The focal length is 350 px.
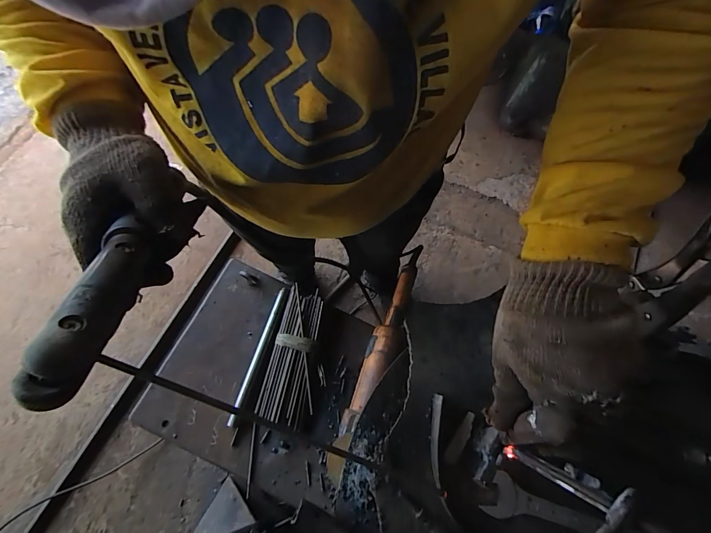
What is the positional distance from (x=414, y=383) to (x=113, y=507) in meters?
1.11

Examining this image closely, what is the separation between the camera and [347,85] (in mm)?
178

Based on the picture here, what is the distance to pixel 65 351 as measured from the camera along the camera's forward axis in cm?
15.7

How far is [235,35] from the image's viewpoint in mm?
183

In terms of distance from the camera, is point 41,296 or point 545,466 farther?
point 41,296

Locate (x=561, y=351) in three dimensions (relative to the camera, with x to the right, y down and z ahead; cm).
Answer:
(13.2, 5.4, 22.4)

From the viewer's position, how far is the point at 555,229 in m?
0.23

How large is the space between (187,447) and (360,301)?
0.72 metres

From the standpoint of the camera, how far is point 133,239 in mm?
231

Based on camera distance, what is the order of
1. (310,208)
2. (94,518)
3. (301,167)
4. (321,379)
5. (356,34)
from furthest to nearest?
(94,518) → (321,379) → (310,208) → (301,167) → (356,34)

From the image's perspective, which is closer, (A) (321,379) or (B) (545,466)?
(B) (545,466)

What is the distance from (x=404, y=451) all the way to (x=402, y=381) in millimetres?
63

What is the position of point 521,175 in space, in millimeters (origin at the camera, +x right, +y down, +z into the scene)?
(673, -371, 1421)

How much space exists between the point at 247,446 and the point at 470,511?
15.94 inches

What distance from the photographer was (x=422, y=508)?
29.5 centimetres

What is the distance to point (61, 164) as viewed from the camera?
5.062 feet

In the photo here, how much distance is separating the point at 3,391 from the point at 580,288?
1644mm

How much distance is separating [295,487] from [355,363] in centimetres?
21.8

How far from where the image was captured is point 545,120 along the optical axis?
4.514 ft

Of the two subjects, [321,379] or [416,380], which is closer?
[416,380]

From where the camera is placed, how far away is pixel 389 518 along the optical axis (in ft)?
0.97

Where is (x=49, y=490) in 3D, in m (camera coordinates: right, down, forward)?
(-0.824, 0.604, 0.944)

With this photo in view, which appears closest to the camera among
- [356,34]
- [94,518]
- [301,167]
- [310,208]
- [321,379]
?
[356,34]
